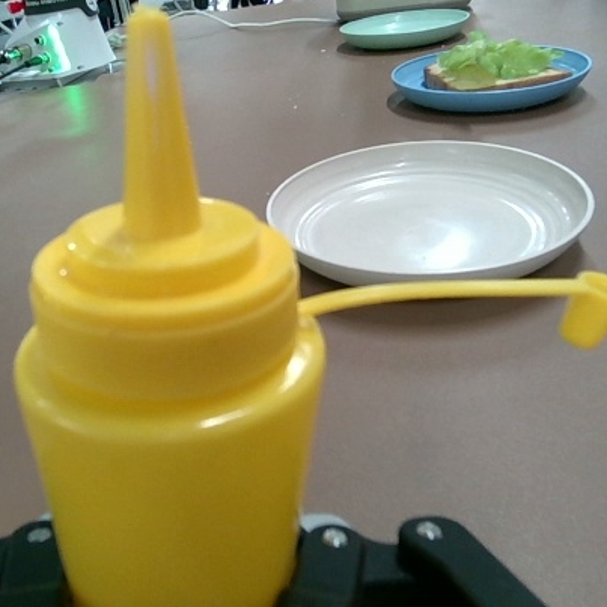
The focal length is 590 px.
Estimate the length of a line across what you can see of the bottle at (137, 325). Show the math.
Physical span ≈ 4.1 cm
Endpoints: (33, 309), (322, 354)
Span in the image = √((322 - 33)² + (354 - 309)²) = 292 px
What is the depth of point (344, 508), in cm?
21.7
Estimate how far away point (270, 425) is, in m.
0.079
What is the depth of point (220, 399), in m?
0.076
